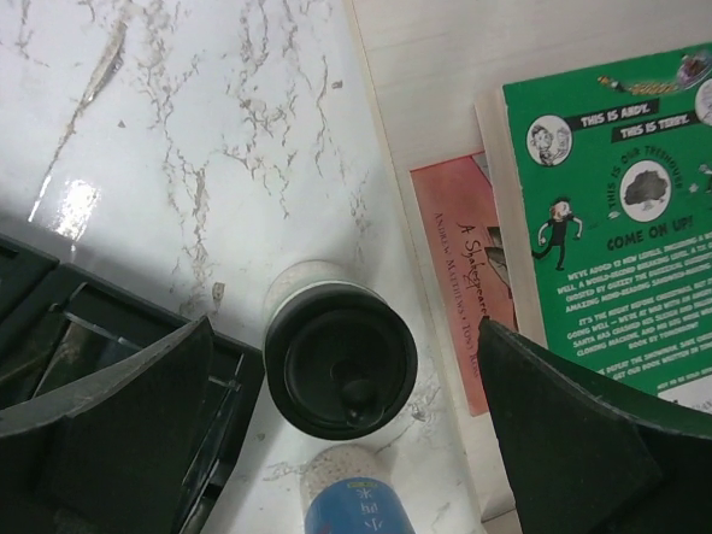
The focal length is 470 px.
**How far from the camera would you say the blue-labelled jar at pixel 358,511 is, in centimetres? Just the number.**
24.1

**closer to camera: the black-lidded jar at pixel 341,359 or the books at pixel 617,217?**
black-lidded jar

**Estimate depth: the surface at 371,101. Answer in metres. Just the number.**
0.228

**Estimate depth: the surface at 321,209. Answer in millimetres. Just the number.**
288

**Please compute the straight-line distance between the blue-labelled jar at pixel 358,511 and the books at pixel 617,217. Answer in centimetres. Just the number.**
19.4

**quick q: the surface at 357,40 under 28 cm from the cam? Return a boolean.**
true

